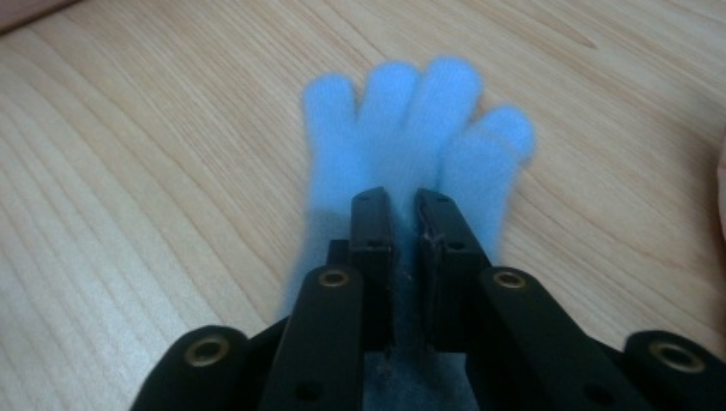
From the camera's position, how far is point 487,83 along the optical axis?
14.4 centimetres

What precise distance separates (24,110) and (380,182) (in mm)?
133

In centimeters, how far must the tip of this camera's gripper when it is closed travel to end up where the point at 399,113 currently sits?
3.5

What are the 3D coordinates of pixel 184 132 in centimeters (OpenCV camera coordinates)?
(-6.3, -2.5, 13.0)

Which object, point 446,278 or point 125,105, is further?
point 125,105

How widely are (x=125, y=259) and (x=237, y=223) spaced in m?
0.03

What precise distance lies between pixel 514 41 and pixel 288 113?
3.88 inches

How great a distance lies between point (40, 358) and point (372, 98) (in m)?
0.12

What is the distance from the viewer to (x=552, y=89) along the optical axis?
5.63 inches

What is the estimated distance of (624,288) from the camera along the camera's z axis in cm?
11.0

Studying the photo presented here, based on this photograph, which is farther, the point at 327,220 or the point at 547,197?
the point at 547,197

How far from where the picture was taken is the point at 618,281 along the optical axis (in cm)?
11.1

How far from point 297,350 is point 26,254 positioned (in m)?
0.11

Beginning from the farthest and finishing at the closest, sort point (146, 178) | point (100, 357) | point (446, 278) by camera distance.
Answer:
1. point (146, 178)
2. point (100, 357)
3. point (446, 278)

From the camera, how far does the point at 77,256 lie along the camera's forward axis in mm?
110

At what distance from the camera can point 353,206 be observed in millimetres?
90

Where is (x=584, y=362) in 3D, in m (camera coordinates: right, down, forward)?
(0.030, 0.021, 0.050)

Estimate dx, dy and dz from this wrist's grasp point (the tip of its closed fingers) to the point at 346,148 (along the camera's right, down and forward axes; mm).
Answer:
(-13, -23, -6)

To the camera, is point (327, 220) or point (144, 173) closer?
point (327, 220)

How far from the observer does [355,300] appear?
0.206 ft

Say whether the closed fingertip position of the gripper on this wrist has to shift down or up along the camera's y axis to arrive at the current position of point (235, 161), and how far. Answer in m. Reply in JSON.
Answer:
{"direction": "up", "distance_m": 0.021}

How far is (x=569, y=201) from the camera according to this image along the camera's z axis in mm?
122

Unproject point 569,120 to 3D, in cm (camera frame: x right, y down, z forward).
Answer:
(7.7, -3.1, 13.7)

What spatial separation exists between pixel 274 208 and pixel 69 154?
7.4 centimetres

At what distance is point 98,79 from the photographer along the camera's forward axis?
140mm

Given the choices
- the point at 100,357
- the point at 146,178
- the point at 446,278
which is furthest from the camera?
the point at 146,178

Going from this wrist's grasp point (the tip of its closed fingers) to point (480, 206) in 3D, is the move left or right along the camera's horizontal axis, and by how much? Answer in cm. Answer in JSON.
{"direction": "right", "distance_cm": 2.2}
